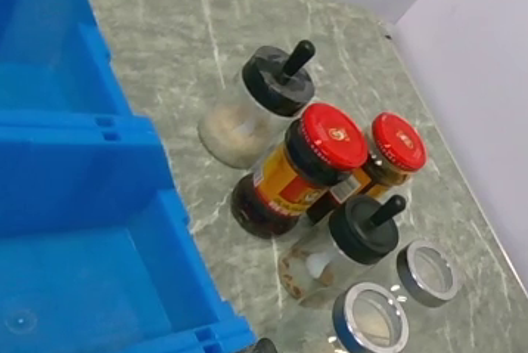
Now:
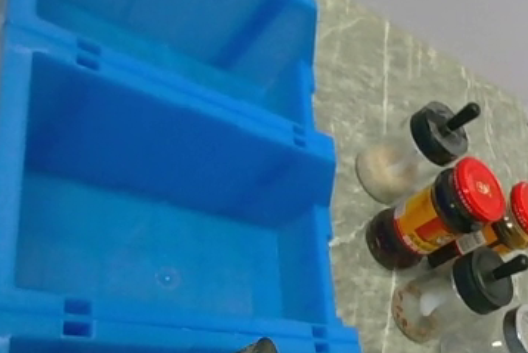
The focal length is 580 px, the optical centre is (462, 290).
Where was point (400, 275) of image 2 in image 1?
[280, 241]
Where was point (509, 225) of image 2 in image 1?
[379, 163]
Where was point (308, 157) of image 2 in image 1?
[129, 147]
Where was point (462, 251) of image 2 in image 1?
[339, 200]
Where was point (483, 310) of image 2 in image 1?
[370, 261]
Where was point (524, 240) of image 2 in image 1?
[398, 174]
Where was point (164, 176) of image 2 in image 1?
out of view
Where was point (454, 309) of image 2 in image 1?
[343, 265]
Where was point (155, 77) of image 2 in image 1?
out of view
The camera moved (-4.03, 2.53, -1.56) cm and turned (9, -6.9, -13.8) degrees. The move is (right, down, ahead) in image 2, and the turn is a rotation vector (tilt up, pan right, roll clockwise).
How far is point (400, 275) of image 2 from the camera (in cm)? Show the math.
Match in image 1: (280, 241)
Lens distortion: small
Corrected for the turn = (280, 241) rotated by (-9, 6.9, 13.8) degrees = (360, 299)
Parallax in x = 360 − 400 = -40 px
Pixels from centre = 360 − 462 = -102 px
Depth = (focal length × move right − pixels from centre × move ahead) / parallax = (580 × (-4.03) − (-102) × (-1.56)) / (-40) = (-2337.4 − 159.12) / (-40) = -2496.52 / (-40) = 62.4 cm
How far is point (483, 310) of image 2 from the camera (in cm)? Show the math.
Match in image 1: (370, 261)
Lens distortion: small
Corrected for the turn = (370, 261) rotated by (-9, 6.9, 13.8) degrees = (439, 339)
Parallax in x = 439 − 483 = -44 px
Pixels from centre = 439 − 462 = -23 px
Depth = (focal length × move right − pixels from centre × move ahead) / parallax = (580 × (-4.03) − (-23) × (-1.56)) / (-44) = (-2337.4 − 35.88) / (-44) = -2373.28 / (-44) = 53.9 cm
